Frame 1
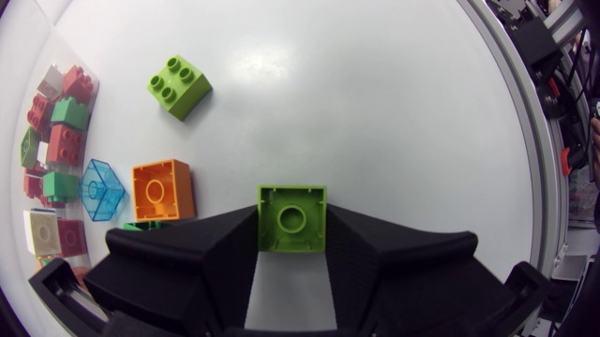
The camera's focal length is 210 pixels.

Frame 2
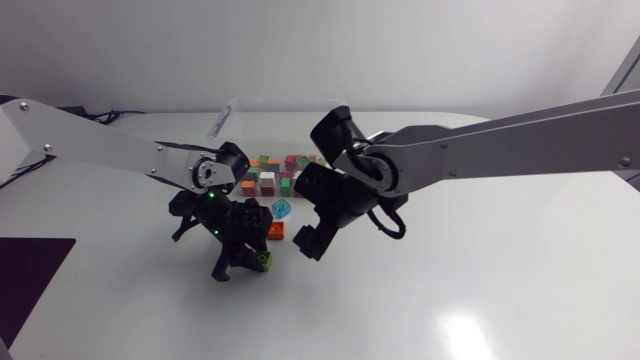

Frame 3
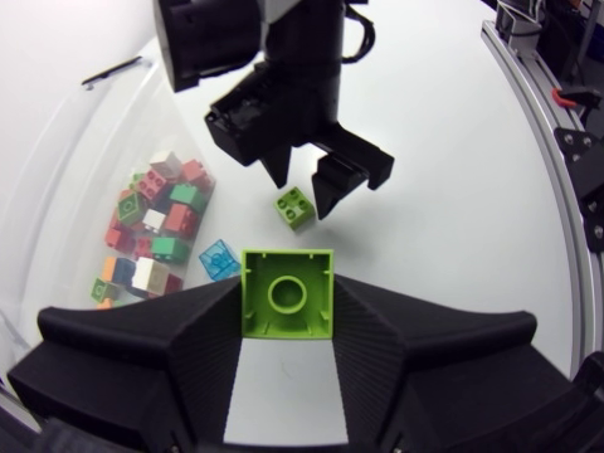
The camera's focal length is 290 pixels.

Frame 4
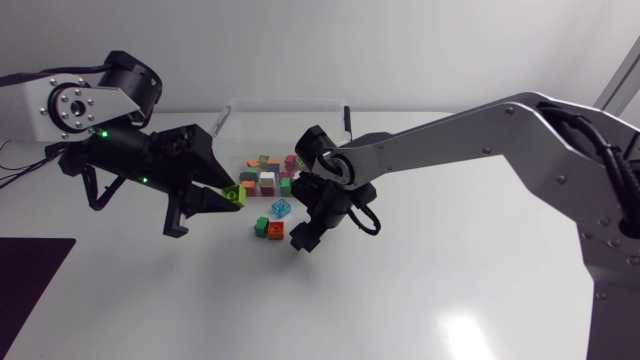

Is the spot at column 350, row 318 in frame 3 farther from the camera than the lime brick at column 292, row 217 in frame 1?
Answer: No.
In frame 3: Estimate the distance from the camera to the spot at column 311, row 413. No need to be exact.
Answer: 0.23 meters.
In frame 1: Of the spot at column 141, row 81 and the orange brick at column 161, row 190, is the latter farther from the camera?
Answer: No.
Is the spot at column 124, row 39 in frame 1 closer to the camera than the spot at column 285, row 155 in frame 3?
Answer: Yes.
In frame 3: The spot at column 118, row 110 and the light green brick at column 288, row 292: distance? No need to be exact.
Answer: 0.31 meters.
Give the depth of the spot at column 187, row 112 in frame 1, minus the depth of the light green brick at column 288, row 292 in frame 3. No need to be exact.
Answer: 0.03 meters.
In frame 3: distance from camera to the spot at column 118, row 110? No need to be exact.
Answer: 0.27 meters.
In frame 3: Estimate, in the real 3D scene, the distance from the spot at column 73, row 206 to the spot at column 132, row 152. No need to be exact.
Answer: 0.17 meters.
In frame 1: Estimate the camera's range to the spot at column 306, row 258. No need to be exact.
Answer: 0.11 meters.
